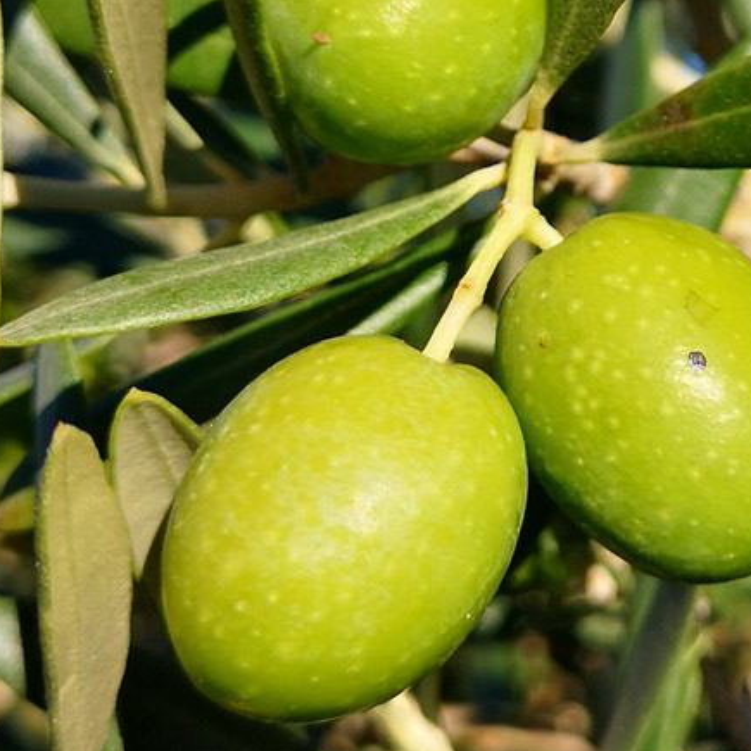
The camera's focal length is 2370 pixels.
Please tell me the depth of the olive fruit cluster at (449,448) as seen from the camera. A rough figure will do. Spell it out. five inches
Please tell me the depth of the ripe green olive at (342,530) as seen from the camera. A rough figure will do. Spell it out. five inches
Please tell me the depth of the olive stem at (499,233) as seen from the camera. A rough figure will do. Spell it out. six inches
